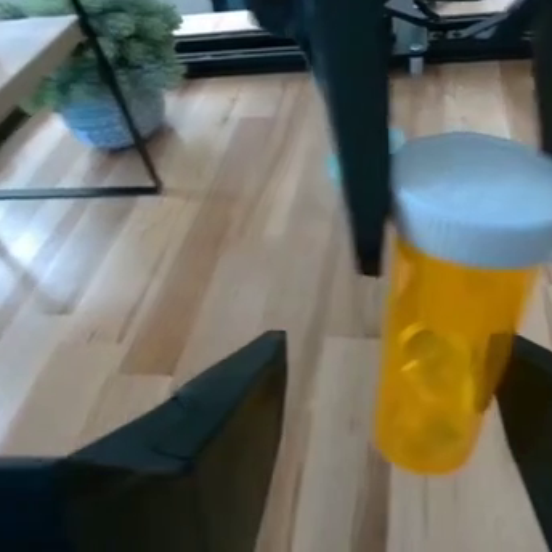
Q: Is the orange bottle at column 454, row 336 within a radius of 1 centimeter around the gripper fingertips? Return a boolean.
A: False
